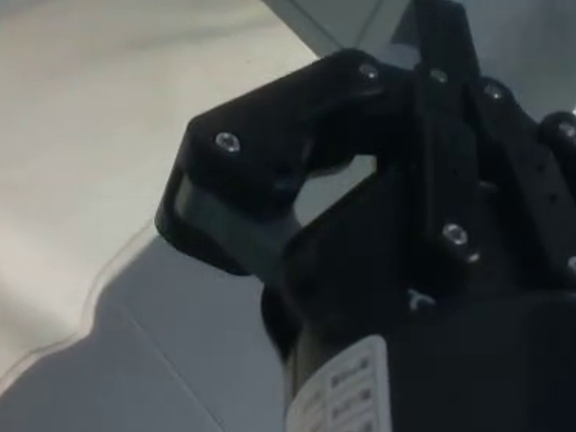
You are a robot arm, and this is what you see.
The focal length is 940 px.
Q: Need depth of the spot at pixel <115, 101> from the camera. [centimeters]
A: Its depth is about 58.8 centimeters.
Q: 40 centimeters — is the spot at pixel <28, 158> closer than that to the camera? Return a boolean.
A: false
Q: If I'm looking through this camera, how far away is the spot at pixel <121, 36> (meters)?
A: 0.542 meters from the camera.
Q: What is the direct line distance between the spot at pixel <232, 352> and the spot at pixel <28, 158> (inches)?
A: That's roughly 33.2 inches.
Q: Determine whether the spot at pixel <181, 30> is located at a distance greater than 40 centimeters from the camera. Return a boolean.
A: true
